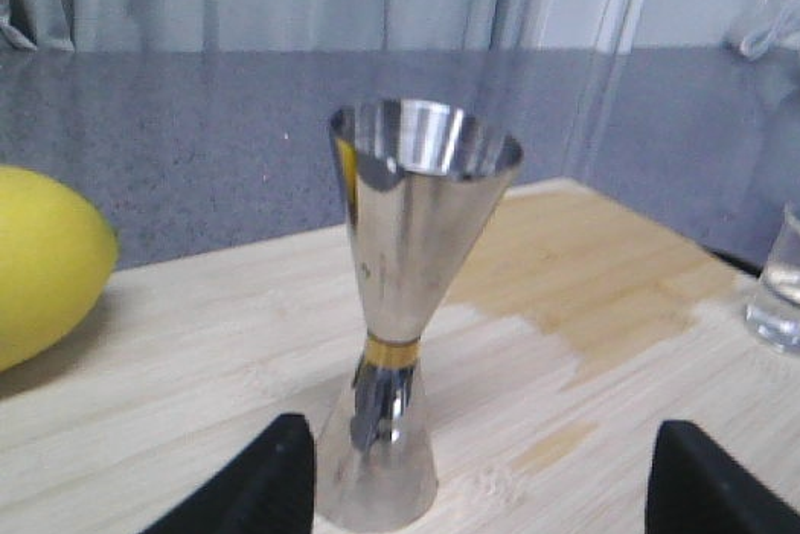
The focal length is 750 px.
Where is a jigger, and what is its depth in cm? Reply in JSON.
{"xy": [424, 215], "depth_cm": 16.8}
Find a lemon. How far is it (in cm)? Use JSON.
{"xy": [58, 246], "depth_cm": 22.8}
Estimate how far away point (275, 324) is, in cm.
29.4
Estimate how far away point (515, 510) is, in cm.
23.2
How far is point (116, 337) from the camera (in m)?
0.269
